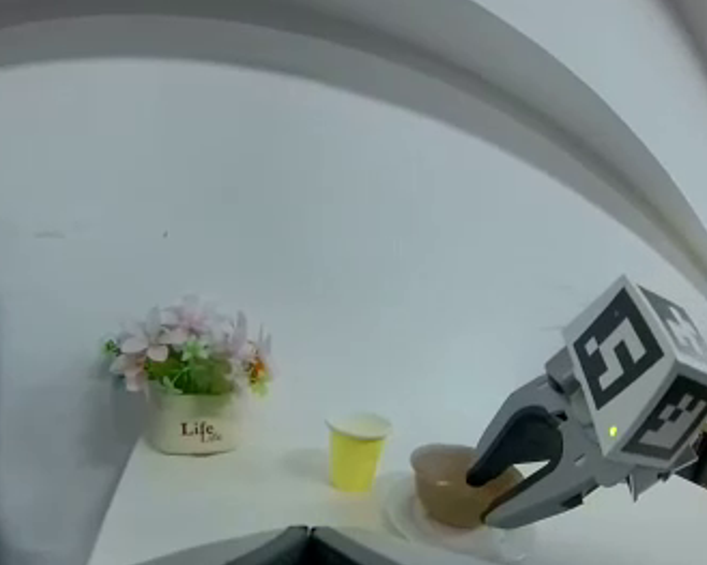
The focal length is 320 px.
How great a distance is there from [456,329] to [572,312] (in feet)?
1.474

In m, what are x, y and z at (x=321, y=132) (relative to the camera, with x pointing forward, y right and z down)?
(0.544, -0.048, -0.253)

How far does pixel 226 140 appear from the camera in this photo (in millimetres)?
478

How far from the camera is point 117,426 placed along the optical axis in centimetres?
37.5

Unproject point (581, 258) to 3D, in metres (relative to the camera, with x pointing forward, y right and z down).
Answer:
(0.867, 0.644, -0.094)

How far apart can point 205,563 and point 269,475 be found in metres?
0.296

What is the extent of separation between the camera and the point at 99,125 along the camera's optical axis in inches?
15.65

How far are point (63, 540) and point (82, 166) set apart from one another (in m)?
0.623

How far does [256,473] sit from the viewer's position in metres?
0.312

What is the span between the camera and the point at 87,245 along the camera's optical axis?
0.383 metres

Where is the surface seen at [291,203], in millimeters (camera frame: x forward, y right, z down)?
(515, -95, -127)

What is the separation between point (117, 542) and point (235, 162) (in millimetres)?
505

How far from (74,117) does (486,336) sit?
33.39 inches

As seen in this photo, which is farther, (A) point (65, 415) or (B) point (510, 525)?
(A) point (65, 415)

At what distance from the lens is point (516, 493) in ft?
0.639

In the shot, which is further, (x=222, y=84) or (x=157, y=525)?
(x=222, y=84)

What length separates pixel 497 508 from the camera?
7.80 inches

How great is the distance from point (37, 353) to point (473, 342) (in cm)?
79.1

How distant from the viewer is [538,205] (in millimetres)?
779

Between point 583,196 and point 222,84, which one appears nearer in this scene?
point 222,84

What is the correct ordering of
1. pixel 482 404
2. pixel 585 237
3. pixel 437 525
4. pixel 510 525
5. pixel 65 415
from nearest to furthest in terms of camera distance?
pixel 510 525 < pixel 437 525 < pixel 65 415 < pixel 482 404 < pixel 585 237

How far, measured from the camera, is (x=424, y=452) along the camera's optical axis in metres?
0.300

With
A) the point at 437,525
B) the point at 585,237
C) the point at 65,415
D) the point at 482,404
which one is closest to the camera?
the point at 437,525
